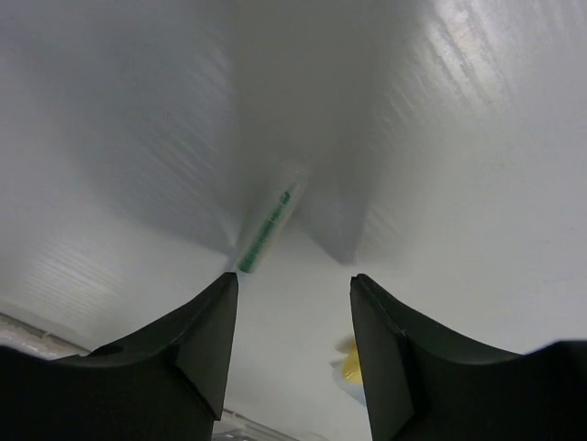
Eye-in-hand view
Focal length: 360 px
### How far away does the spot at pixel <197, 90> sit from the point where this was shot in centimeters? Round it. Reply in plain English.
Relative to the camera, the spot at pixel <197, 90> sits at a depth of 11 cm.

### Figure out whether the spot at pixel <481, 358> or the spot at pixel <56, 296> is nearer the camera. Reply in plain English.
When the spot at pixel <56, 296> and the spot at pixel <481, 358> are compared by distance to the camera, the closer is the spot at pixel <481, 358>.

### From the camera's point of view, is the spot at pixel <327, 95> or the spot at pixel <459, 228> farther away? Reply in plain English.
Looking at the spot at pixel <459, 228> and the spot at pixel <327, 95>, the one further back is the spot at pixel <459, 228>.

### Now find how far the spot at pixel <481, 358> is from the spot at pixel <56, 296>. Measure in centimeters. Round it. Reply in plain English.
The 3D distance between the spot at pixel <56, 296> and the spot at pixel <481, 358> comes to 22 cm.

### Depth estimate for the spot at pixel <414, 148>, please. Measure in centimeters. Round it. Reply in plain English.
The z-distance from the camera to the spot at pixel <414, 148> is 12 cm.

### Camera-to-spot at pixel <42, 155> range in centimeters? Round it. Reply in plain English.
The depth at the spot at pixel <42, 155> is 13 cm.

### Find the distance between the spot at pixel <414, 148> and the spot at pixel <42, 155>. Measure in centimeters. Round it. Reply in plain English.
From the spot at pixel <414, 148> to the spot at pixel <42, 155> it is 13 cm.

